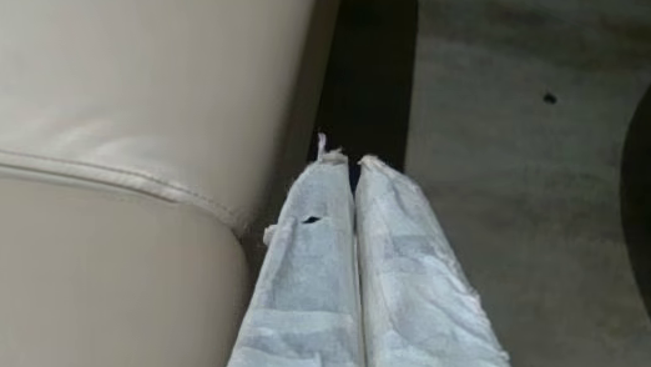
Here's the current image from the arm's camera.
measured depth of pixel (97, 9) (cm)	49.1
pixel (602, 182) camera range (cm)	103.7
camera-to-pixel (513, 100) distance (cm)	113.0
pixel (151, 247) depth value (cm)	38.2
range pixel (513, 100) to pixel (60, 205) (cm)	84.2
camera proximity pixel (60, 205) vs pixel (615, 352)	pixel (60, 205)
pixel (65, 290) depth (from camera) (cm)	35.8
